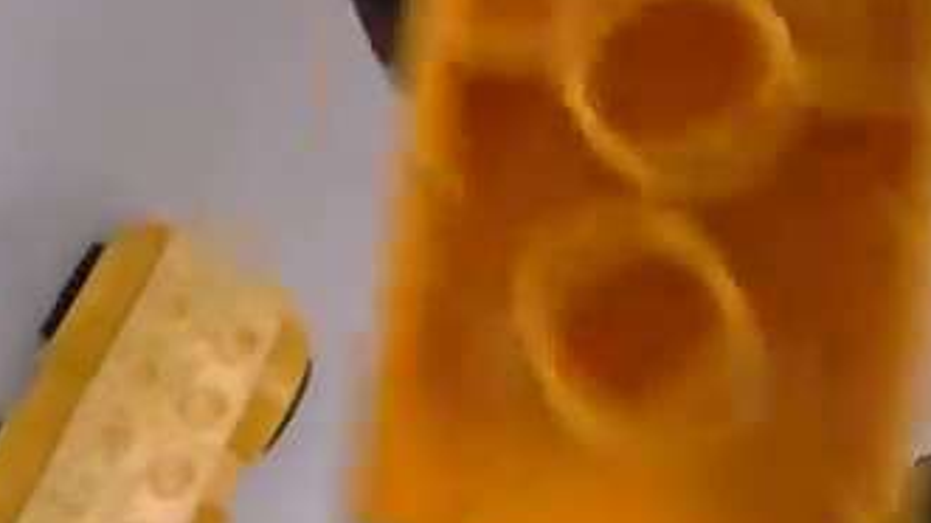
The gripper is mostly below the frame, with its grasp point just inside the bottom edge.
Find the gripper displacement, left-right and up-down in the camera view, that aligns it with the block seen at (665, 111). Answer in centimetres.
right by 2.0 and up by 4.2

